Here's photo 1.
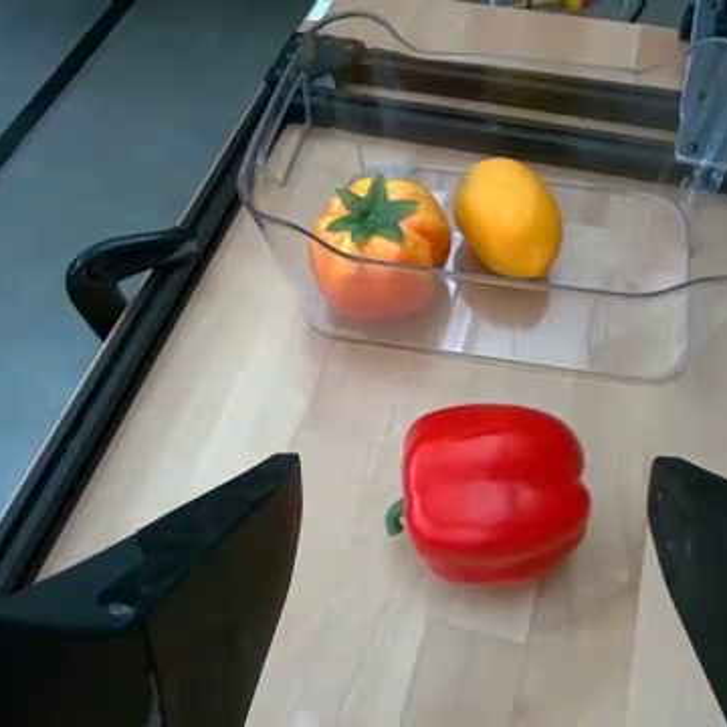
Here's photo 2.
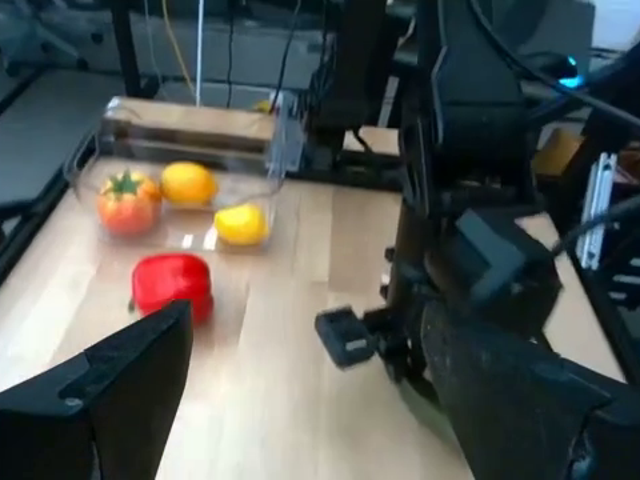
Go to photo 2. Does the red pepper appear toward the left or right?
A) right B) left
B) left
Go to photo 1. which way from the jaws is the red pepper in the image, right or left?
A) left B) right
B) right
